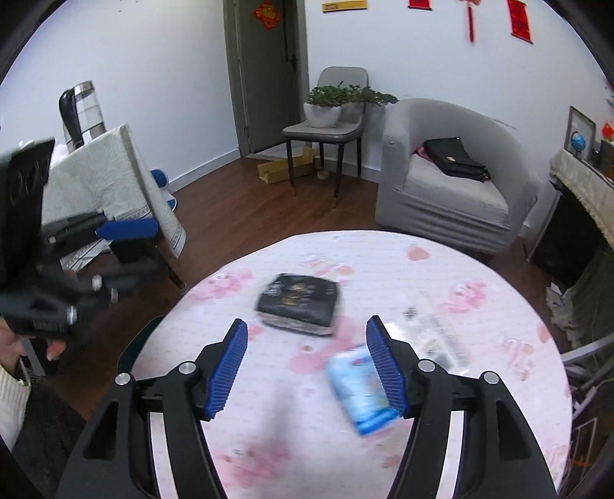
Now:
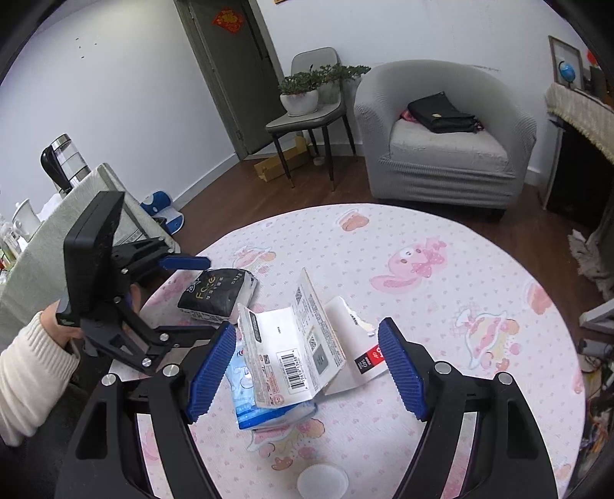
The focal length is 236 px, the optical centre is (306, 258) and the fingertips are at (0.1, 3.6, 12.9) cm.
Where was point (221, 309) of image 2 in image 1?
[320, 319]
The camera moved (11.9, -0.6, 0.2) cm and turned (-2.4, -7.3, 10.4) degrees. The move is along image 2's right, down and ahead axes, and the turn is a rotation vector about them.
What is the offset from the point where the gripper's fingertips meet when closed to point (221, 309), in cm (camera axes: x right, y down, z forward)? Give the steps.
Same point in image 1: (320, 319)
Lens distortion: small
With the camera's turn undone = (320, 319) rotated by (2.4, 7.3, -10.4) degrees = (360, 303)
Shift in x = 360 - 221 = 139 px
Pixels from centre = 360 - 306 = 54 px
Depth = (focal length * move right - pixels from centre * move ahead) / shift = (236 * 11.9 - 54 * 0.2) / 139 = (2808.4 - 10.8) / 139 = 2797.6 / 139 = 20.1 cm
Right of the camera: about -7.7 cm
Down from the camera: about 4.6 cm
From the fingertips = (right, down, depth) - fingertips = (-7.7, 4.6, 20.1) - (0.1, 3.6, 12.9) = (-7.8, 1.0, 7.2) cm
Between the fingers? no
